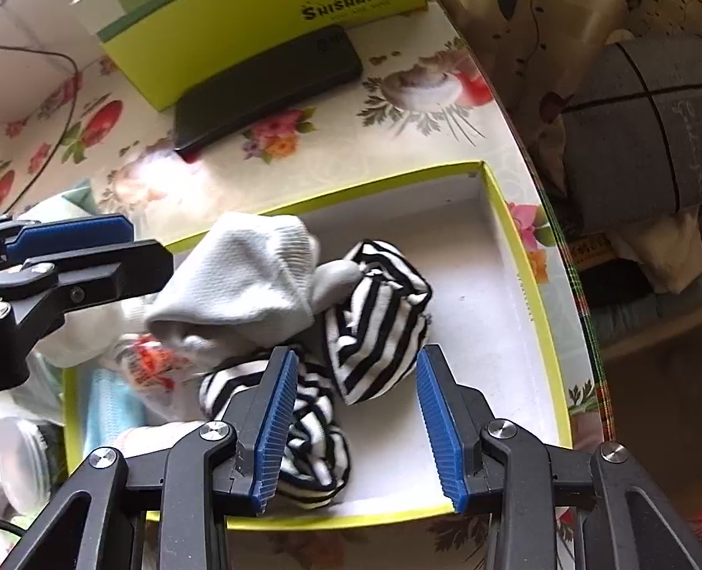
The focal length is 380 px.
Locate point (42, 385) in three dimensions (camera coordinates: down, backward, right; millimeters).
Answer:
(76, -197, -216)

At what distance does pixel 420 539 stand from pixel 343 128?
25.3 cm

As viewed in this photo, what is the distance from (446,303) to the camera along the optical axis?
0.189 metres

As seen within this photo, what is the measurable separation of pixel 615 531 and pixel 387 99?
266mm

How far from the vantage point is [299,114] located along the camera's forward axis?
0.259m

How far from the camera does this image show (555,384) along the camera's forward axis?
0.461 feet

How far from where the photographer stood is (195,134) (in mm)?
270

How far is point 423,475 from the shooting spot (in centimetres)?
16.7

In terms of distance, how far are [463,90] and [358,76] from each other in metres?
0.078

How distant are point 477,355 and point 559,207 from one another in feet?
1.133

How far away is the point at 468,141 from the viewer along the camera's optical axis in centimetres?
21.8

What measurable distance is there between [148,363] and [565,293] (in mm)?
222

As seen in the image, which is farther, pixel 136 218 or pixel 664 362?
pixel 664 362

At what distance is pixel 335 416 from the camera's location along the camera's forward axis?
0.185 meters

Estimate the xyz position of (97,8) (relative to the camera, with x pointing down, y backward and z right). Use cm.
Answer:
(-21.1, -19.0, -20.1)

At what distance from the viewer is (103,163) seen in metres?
0.311

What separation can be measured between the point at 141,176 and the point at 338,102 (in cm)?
18.0

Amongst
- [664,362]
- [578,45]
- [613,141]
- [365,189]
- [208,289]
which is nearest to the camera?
[208,289]

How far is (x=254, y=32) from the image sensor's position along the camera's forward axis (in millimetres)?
263

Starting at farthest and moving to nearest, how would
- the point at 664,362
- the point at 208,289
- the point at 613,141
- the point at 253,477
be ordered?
1. the point at 664,362
2. the point at 613,141
3. the point at 208,289
4. the point at 253,477

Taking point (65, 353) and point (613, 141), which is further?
point (613, 141)

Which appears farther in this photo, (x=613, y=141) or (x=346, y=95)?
(x=613, y=141)

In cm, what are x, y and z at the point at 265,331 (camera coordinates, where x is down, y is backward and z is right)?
(2.1, -16.5, -3.8)
